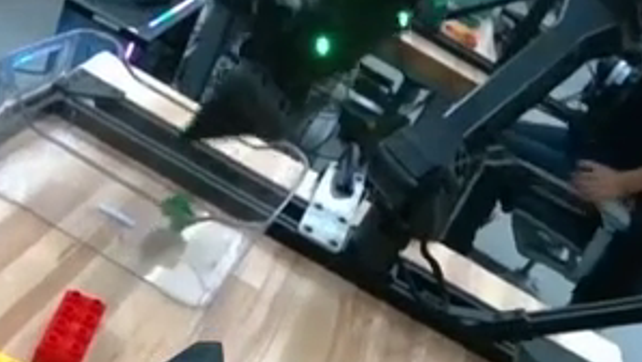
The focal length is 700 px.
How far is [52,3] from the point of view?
2.913 meters

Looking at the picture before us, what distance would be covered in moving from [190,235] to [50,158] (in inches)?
5.93

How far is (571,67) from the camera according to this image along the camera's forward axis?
670mm

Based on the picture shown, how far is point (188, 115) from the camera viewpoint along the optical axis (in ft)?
2.745

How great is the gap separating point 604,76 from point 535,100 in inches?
44.92

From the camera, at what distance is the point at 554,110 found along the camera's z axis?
1808 millimetres

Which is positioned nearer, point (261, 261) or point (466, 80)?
point (261, 261)

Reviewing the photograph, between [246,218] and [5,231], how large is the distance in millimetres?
245

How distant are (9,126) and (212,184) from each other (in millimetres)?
201

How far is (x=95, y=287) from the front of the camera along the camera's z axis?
0.553 metres

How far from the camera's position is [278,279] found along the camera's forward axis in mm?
673

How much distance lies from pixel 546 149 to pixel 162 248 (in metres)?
1.455

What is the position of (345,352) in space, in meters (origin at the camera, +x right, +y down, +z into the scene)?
(0.023, 0.158, 0.630)

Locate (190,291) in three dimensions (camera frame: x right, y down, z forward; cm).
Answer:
(-11.3, 9.7, 59.8)

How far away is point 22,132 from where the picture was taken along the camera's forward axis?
67.0 centimetres

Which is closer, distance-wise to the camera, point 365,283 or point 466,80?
point 365,283

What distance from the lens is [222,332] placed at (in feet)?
1.896

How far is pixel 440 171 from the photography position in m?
0.659

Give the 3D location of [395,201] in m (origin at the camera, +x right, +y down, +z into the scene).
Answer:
(0.072, 0.022, 0.685)

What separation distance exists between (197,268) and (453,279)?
1.066 feet
